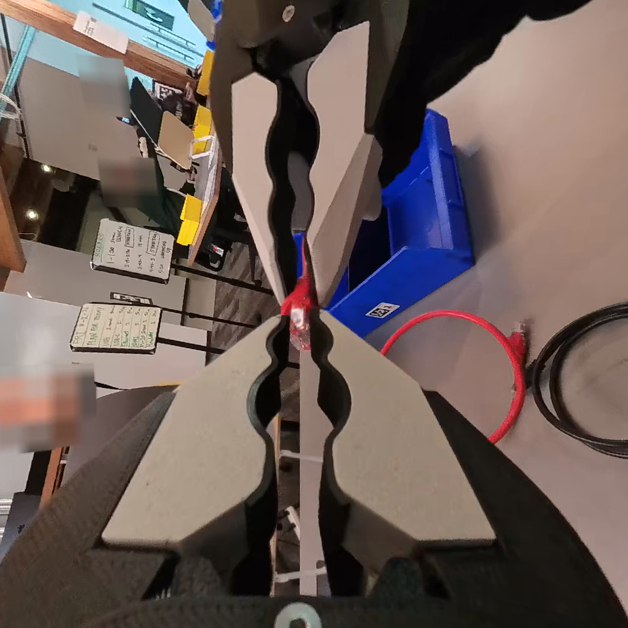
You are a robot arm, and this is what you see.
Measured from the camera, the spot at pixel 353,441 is 79mm away.
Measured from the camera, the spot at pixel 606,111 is 368mm away.
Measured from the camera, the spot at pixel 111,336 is 1570mm away.
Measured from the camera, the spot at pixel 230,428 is 82mm away.
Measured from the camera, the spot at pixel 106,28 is 3961mm away.
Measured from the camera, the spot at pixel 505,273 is 416mm away.
